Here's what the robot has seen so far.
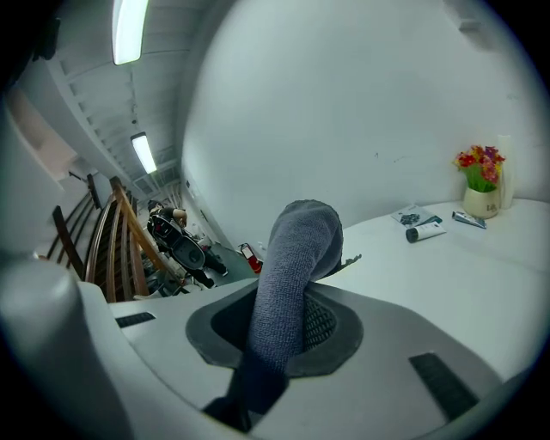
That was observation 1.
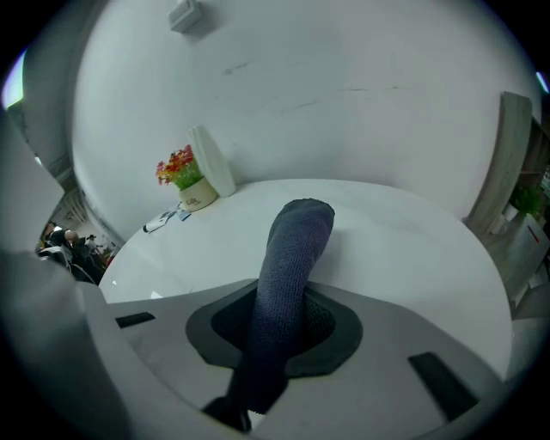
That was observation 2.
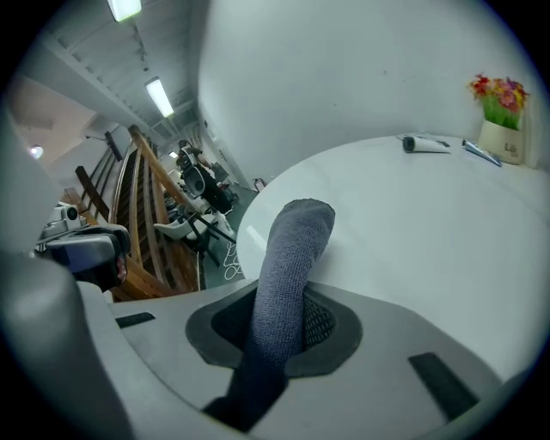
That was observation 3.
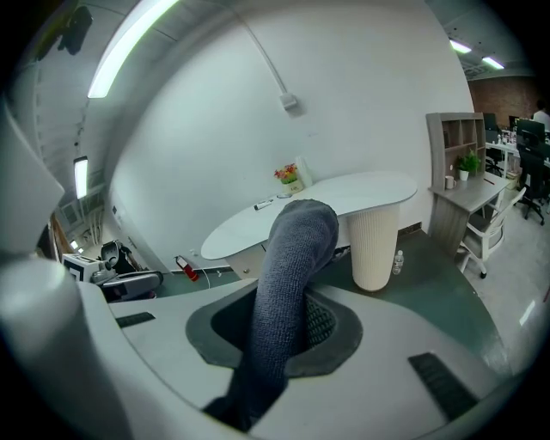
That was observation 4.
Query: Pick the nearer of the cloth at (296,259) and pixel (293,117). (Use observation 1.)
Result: the cloth at (296,259)
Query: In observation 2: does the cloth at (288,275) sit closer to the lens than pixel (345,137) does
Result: yep
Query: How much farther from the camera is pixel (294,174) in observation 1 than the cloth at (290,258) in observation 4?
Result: 58.2 cm
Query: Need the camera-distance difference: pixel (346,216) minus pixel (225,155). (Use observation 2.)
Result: approximately -18.5 cm
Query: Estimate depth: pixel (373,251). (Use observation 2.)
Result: approximately 12.6 cm
